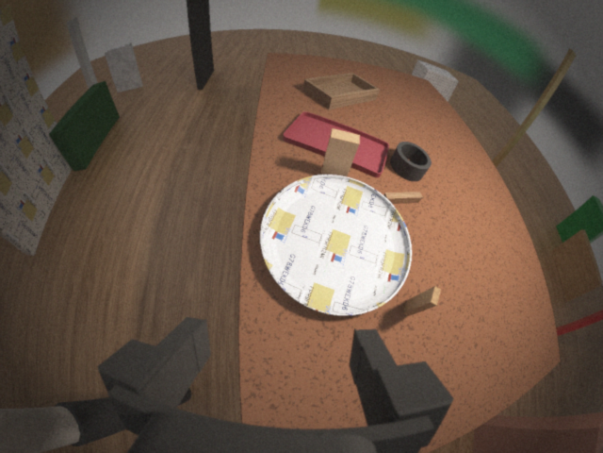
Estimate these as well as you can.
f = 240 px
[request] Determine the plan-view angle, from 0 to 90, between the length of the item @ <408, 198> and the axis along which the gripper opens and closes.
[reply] 11°
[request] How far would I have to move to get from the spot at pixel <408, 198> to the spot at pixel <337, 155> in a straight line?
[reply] 7 in
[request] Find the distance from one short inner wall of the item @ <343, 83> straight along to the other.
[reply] 8 in
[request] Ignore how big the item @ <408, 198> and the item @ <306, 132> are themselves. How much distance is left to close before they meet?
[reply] 2 in
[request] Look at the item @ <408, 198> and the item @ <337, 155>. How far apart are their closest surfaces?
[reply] 3 in
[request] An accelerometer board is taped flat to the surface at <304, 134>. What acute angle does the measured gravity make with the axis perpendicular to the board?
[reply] 0°
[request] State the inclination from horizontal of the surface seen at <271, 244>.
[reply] 23°
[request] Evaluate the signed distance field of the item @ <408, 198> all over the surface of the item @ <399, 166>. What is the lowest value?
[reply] 2 in
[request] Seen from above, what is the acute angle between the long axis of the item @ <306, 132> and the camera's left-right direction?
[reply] 24°
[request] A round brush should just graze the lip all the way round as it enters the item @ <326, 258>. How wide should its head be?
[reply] 11 in
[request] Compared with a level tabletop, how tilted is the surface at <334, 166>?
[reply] 90°
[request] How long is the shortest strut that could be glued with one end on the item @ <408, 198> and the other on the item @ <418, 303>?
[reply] 8 in
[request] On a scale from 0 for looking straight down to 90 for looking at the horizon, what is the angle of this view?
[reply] 31°
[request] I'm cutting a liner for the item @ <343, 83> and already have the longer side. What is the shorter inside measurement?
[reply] 5 in
